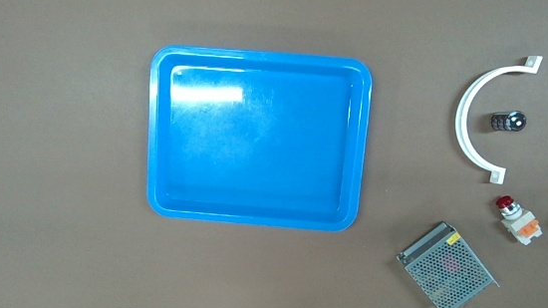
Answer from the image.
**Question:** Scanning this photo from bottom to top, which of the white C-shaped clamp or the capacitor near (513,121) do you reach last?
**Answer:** the capacitor

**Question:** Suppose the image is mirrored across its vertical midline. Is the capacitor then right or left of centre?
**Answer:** left

